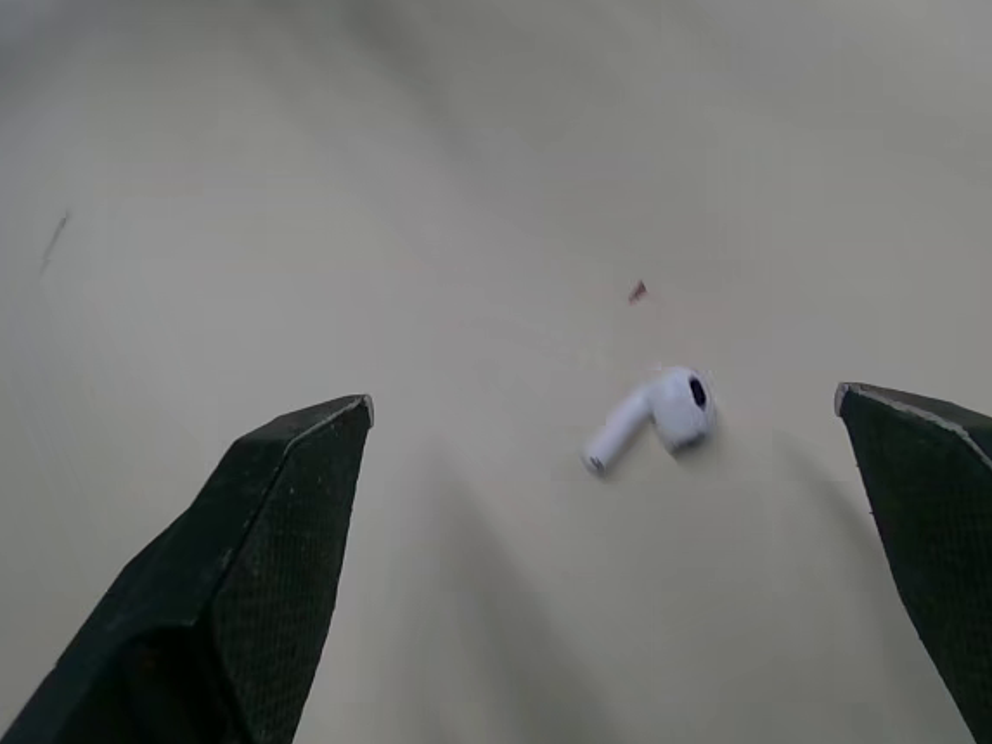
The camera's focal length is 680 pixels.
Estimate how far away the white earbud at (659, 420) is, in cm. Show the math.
True span ≈ 3.2 cm
Opposite edges: (588, 464), (707, 391)
Span in pixels = √((707 - 588)² + (464 - 391)²) = 140 px
Distance = focal length × true span / span in pixels = 680 × 3.2 / 140 = 15.5 cm
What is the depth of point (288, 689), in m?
0.070
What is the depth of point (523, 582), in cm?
13.6
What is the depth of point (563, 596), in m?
0.135
